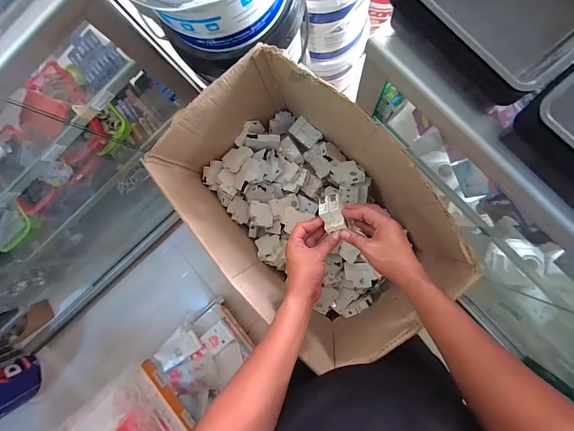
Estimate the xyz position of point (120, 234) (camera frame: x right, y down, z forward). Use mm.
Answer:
(-715, 81, 1268)

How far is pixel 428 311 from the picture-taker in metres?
0.42

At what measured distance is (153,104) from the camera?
3.697ft

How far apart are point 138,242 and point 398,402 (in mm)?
1332

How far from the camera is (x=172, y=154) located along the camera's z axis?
61.3cm

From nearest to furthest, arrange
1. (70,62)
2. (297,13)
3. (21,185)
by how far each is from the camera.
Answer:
1. (297,13)
2. (21,185)
3. (70,62)

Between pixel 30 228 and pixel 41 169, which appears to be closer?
pixel 41 169

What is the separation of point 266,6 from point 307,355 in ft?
1.97

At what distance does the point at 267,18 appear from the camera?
0.52 metres

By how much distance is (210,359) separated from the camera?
129.6 centimetres

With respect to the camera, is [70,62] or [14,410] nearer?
[70,62]

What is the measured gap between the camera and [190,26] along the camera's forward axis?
1.571 feet

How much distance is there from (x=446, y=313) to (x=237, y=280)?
13.09 inches

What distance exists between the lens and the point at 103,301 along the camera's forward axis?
174.4cm

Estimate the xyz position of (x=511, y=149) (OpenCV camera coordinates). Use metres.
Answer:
(0.220, -0.066, 0.292)

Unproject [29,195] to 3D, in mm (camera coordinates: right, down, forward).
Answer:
(-764, -62, 866)

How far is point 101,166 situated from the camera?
3.593ft

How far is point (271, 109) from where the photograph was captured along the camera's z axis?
0.79 m

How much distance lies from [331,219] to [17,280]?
1.19 metres

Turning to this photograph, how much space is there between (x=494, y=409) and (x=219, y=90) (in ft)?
2.01

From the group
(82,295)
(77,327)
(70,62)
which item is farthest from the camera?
(77,327)

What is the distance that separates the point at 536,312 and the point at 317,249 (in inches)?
23.68
